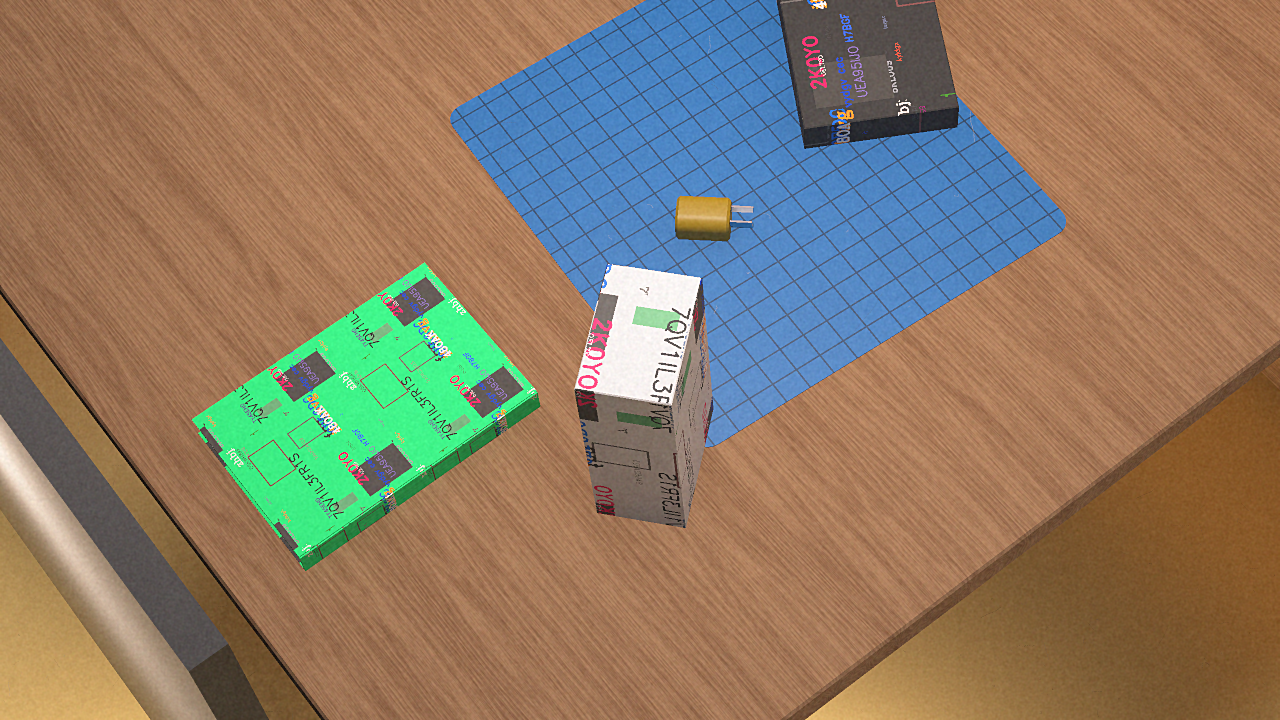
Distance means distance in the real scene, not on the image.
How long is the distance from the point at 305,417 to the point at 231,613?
0.722 m

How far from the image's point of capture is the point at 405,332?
178.9 centimetres

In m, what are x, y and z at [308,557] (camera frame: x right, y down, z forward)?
(-0.226, 0.135, 1.715)

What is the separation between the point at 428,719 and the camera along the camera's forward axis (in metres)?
1.668

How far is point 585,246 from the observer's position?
1.839m

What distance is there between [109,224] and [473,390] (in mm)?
326

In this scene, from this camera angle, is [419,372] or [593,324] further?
[419,372]

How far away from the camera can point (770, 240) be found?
6.008 ft

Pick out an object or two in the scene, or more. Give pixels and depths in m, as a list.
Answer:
- book [366, 415]: 1.758 m

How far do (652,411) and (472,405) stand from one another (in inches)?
8.52

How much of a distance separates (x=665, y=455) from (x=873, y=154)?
352mm

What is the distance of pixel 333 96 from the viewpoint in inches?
75.63

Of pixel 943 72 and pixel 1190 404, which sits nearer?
pixel 1190 404

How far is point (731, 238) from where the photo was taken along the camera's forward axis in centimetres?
183.4

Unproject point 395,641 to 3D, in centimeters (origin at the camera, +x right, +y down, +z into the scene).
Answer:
(-16.5, 19.0, 169.7)

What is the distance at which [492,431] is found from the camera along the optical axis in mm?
1757

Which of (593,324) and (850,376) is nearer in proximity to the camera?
(593,324)

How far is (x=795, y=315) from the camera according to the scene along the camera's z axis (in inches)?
70.83
